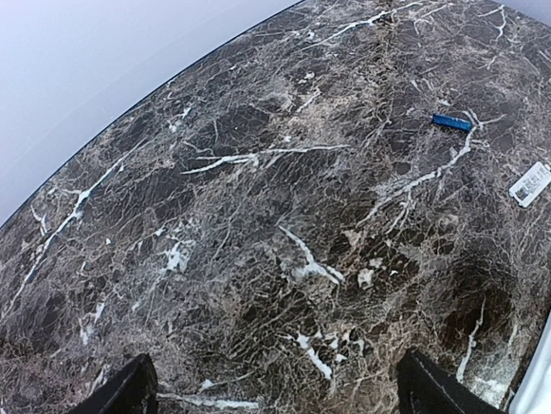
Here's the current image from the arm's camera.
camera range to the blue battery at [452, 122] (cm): 29.9
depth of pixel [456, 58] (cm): 35.9
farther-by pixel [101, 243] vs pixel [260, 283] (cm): 4.7
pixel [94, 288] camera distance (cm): 27.2
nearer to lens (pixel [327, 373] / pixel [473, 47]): pixel [327, 373]
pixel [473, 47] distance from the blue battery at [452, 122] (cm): 18.4
